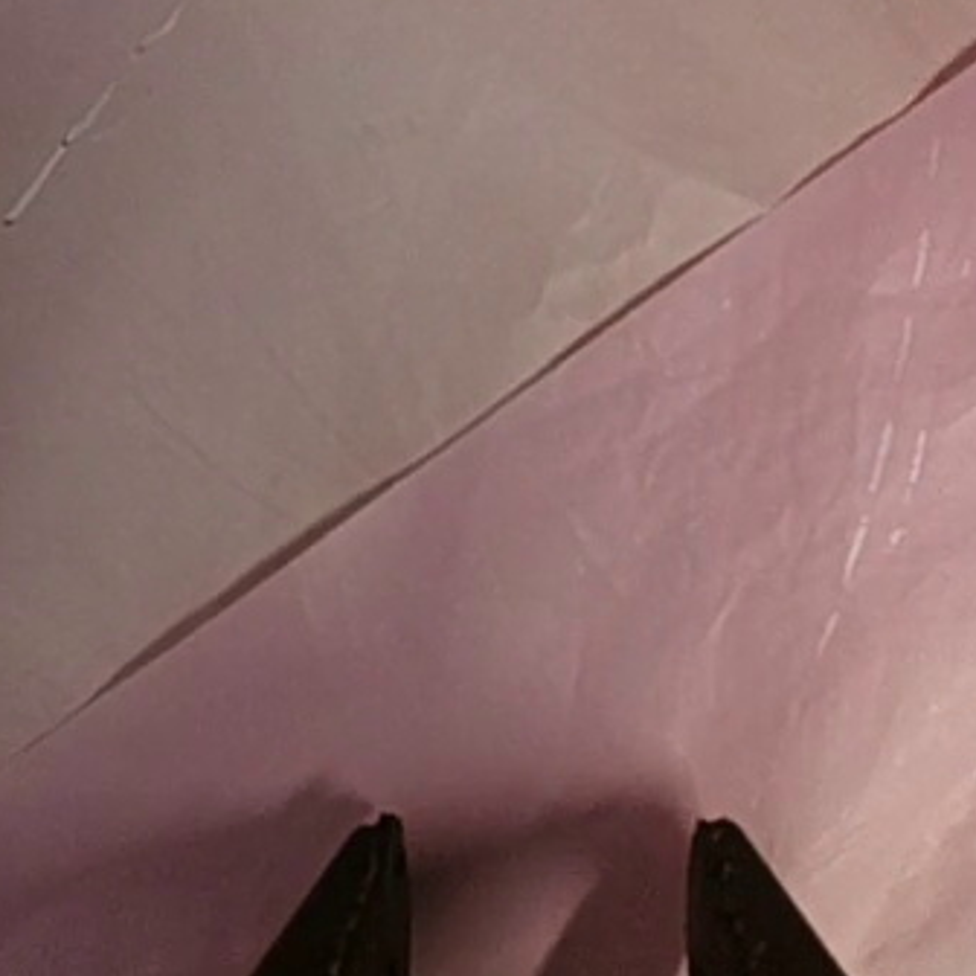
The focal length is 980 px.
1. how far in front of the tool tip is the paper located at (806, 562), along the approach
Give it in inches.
Along where the gripper points, the separation between its tips and the paper located at (806, 562) is 0.8 in.
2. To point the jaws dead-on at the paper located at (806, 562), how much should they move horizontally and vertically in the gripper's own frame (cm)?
In the gripper's own frame, pointing the fingers straight at the paper located at (806, 562) calls for a shift of 2.8 cm to the right and 2.5 cm up.
